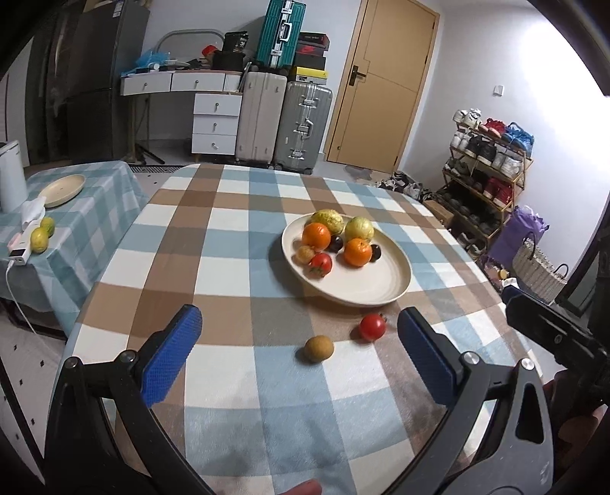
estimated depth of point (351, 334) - 25 cm
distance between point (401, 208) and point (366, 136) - 202 cm
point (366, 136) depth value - 227 cm
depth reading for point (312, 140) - 170 cm
